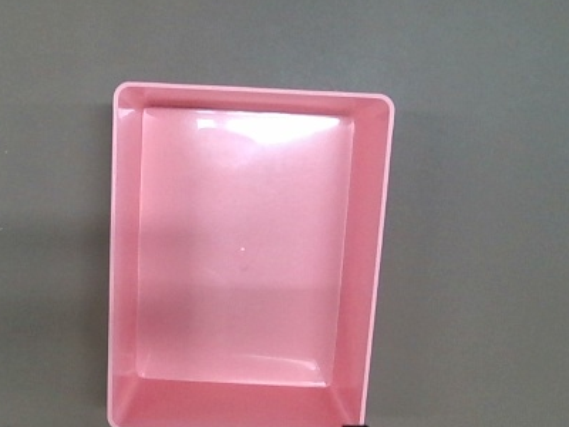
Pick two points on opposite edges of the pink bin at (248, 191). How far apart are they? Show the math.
Actual size ≈ 24.3 cm
Edges: (112, 255), (378, 269)
Size in pixels = √((378 − 112)² + (269 − 255)²) = 266 px
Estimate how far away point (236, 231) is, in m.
0.586
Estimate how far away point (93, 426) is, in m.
0.623
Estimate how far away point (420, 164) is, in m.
0.573
